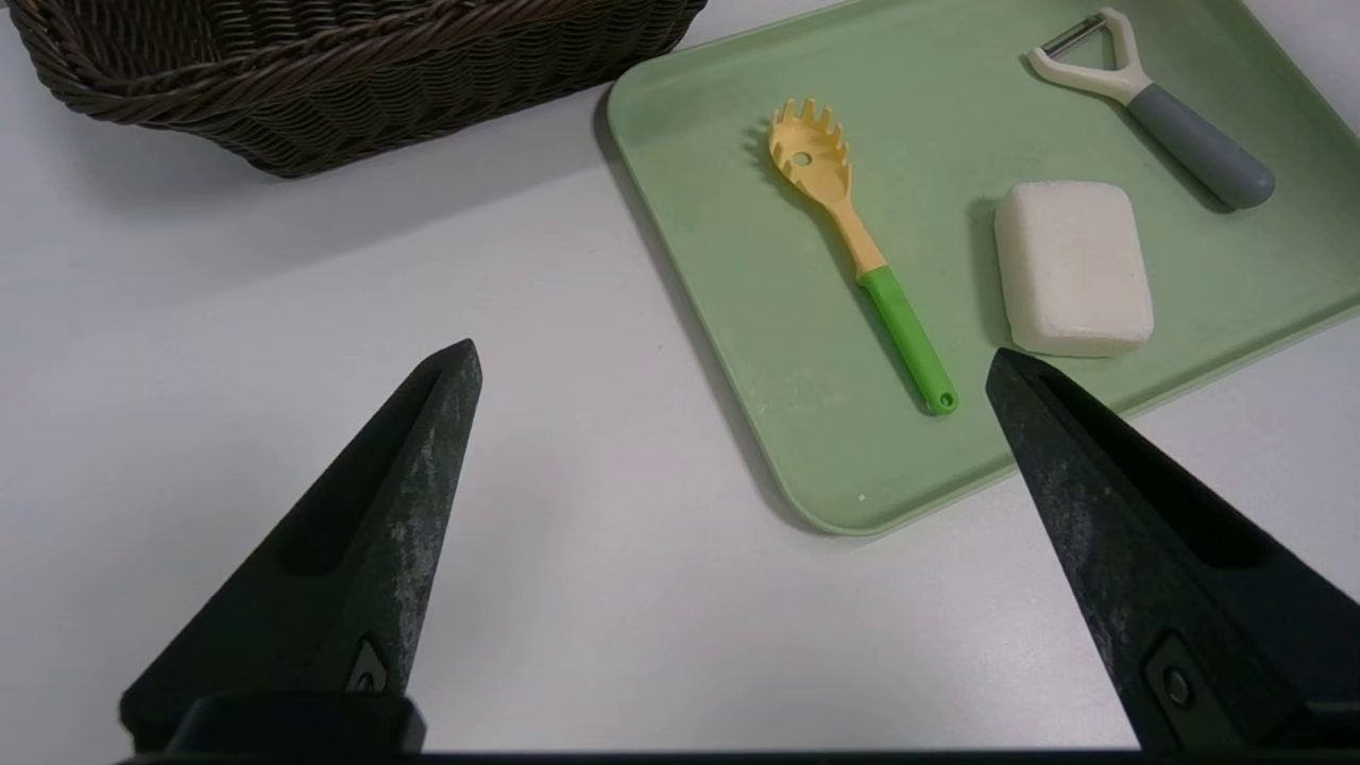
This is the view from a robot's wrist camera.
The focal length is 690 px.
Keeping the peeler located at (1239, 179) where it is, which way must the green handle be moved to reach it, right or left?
right
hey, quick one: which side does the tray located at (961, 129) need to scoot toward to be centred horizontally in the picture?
left
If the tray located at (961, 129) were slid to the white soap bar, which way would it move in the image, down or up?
down
